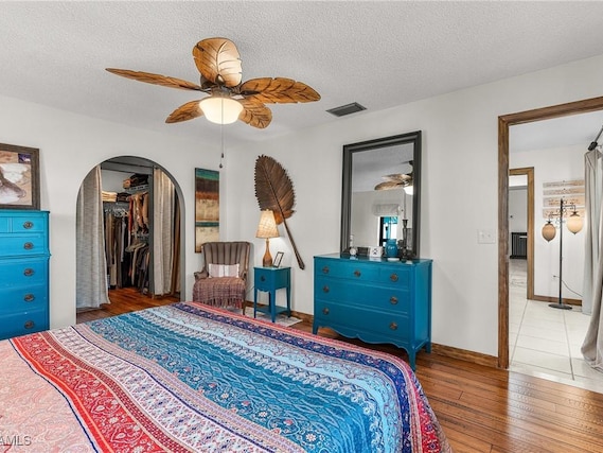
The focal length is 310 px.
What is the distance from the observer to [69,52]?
7.54ft

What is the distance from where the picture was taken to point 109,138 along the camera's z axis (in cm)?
379

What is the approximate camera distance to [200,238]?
15.5 ft

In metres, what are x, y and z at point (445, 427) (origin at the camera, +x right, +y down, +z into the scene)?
(0.90, 1.26, 1.99)

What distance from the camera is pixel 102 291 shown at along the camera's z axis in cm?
480

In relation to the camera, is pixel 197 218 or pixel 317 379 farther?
pixel 197 218

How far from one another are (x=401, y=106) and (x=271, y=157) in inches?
75.5

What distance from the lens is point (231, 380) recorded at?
4.05ft

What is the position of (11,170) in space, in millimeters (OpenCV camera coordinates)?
(-2856, -551, 3048)

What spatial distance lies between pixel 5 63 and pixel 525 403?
15.3 feet

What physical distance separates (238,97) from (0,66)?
191 centimetres

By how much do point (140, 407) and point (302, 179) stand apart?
3.49m

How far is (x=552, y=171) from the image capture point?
17.2 ft

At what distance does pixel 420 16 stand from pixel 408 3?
15 centimetres

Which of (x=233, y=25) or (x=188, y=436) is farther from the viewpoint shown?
(x=233, y=25)

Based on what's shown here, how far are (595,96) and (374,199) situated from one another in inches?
76.4

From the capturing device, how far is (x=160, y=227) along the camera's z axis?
17.7ft

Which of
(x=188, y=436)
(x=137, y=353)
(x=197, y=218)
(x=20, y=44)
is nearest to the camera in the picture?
(x=188, y=436)

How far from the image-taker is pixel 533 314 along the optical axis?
4.52 m

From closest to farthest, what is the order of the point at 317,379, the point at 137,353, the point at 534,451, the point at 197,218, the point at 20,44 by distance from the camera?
1. the point at 317,379
2. the point at 137,353
3. the point at 534,451
4. the point at 20,44
5. the point at 197,218

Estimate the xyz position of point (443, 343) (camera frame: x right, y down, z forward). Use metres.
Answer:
(1.39, 1.14, 3.11)

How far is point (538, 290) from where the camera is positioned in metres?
5.41

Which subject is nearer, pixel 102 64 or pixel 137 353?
pixel 137 353
